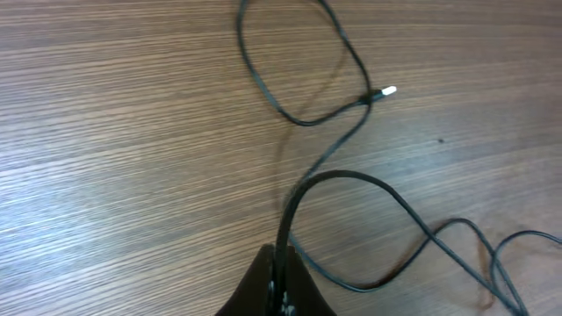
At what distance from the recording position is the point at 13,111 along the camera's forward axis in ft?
0.554

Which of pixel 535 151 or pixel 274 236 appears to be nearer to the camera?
pixel 274 236

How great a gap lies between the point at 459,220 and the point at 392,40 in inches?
6.74

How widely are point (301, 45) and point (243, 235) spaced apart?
6.03 inches

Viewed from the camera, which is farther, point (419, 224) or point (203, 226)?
point (419, 224)

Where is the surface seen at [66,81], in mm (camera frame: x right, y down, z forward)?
(-136, -49, 178)

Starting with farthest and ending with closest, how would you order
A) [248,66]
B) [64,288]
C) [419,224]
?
[419,224]
[248,66]
[64,288]

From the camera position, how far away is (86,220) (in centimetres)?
17.3

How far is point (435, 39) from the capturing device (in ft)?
0.880

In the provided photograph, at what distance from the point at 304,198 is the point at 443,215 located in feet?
0.428

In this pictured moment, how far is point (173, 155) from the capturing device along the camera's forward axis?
191 millimetres

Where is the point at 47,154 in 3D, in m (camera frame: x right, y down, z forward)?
(-0.142, -0.003, 0.171)

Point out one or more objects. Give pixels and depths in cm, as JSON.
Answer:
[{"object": "plug", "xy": [385, 92], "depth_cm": 23.7}]

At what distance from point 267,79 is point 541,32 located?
32.4 centimetres

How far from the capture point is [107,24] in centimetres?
18.9

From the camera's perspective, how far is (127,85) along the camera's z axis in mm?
188

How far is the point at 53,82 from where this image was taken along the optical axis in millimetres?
176

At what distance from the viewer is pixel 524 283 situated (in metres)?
0.265
